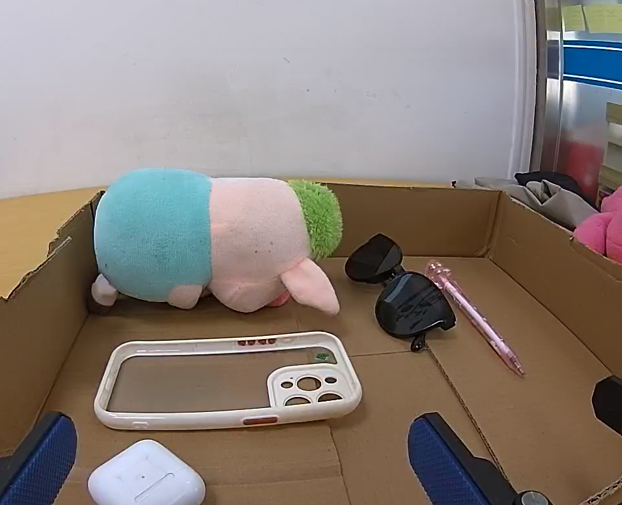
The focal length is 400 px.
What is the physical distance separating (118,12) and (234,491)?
34.66 inches

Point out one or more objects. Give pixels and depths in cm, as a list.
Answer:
- plush (210,240): 26.9 cm
- phone case (229,384): 23.2 cm
- white earbud case (147,491): 13.2 cm
- shallow cardboard box (566,304): 33.6 cm

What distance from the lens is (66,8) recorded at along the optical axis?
24.57 inches

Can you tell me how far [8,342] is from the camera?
0.545 ft

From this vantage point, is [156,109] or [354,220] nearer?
[354,220]

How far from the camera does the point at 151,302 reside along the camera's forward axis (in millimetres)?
315

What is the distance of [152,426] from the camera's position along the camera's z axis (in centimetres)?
18.6

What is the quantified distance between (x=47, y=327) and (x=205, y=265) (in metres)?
0.118

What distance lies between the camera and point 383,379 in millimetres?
254

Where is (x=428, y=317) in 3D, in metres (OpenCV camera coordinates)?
(0.091, 0.048, 0.297)

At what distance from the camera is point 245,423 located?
195 millimetres

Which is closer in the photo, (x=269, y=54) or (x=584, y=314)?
(x=584, y=314)

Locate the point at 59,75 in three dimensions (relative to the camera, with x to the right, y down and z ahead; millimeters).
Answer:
(-517, -405, 680)

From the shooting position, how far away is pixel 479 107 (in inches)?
36.16

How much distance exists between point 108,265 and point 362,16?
0.798 metres

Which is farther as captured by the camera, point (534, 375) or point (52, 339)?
point (534, 375)

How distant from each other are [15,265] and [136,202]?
10.76 inches

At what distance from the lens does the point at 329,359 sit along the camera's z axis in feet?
0.835
